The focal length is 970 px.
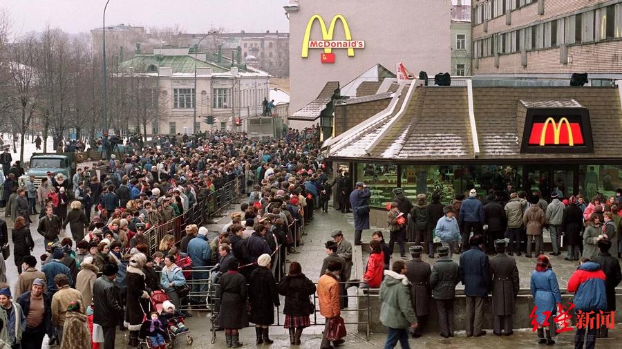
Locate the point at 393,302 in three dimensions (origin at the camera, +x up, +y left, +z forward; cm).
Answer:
(-178, -115, 1351)

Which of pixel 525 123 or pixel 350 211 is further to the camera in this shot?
pixel 350 211

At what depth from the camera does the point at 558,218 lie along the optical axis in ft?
68.4

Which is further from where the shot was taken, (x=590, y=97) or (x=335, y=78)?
(x=335, y=78)

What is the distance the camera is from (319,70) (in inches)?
3002

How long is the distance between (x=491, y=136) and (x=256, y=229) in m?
9.51

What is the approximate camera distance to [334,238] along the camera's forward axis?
55.1 ft

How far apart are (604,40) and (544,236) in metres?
20.9

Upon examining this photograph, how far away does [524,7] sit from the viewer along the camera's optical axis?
59.2m

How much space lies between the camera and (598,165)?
24672 mm

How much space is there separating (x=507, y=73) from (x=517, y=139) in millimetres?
40684

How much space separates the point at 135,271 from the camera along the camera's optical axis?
14.8 m

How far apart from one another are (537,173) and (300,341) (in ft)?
37.7

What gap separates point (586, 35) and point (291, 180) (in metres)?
22.2

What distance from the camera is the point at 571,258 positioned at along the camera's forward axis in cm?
2077

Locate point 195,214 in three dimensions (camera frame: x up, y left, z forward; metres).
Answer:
(-1.13, 3.25, 27.39)

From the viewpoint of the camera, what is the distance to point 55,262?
15688mm

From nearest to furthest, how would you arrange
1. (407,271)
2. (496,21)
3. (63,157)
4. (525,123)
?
(407,271), (525,123), (63,157), (496,21)

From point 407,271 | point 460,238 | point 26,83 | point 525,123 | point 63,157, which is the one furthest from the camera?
point 26,83

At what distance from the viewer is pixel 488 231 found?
827 inches

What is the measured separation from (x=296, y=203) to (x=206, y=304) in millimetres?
7472

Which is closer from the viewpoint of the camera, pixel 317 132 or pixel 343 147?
pixel 343 147

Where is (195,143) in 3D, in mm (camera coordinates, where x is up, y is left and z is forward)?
(1881, 7001, 58594)
